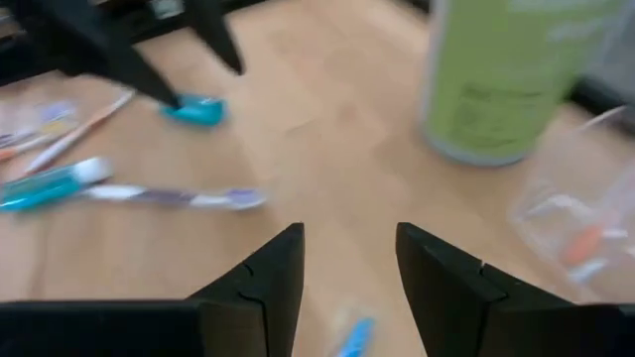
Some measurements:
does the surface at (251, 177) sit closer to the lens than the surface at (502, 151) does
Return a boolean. false
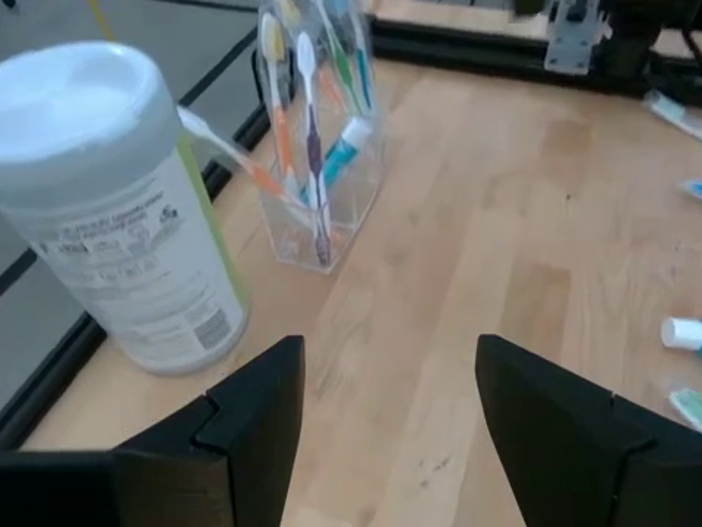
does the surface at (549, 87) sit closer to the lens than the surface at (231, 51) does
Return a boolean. true
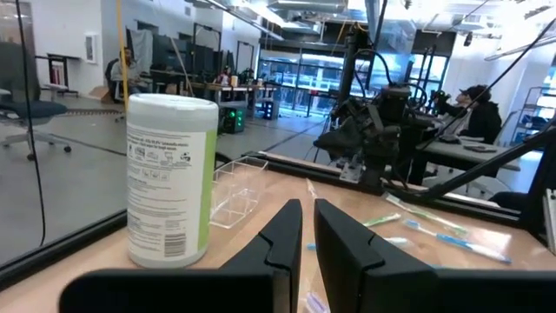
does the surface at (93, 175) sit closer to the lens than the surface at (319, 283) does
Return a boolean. false
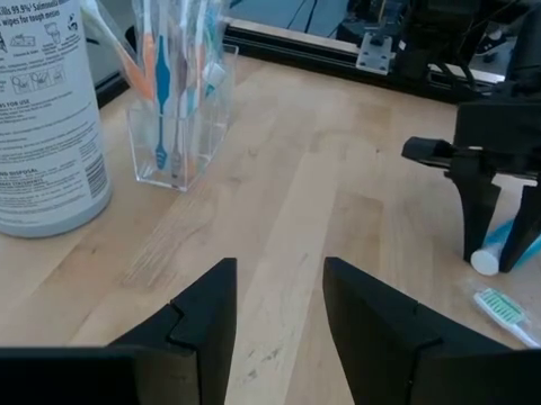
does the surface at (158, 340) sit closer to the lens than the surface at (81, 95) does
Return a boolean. true
